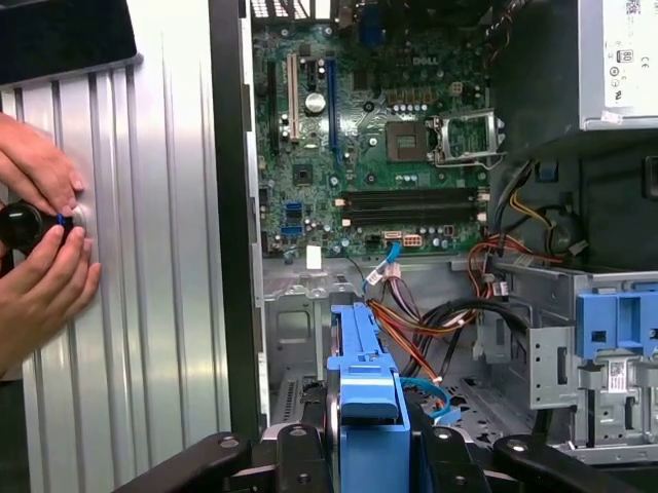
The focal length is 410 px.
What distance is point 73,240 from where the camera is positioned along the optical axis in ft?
1.361

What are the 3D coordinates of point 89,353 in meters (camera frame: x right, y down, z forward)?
(-0.265, 0.113, 0.446)

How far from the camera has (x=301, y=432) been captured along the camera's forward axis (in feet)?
0.362

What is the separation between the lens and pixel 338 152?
426 millimetres

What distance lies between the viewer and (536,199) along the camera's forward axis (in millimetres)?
445

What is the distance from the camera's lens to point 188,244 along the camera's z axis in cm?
44.5

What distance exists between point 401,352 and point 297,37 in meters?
0.355

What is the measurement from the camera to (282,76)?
41.9 cm

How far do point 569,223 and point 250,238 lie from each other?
1.167 ft

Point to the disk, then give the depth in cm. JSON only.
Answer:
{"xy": [365, 381], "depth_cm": 12.9}

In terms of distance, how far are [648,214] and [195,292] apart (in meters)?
0.444

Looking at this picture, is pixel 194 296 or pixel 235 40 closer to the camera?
pixel 235 40

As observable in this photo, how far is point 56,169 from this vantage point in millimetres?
407

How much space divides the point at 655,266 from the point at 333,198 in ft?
0.978

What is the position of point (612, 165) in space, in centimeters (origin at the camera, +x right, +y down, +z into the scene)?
(27.8, -8.4, 39.5)

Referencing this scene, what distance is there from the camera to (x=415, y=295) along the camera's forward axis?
448 mm
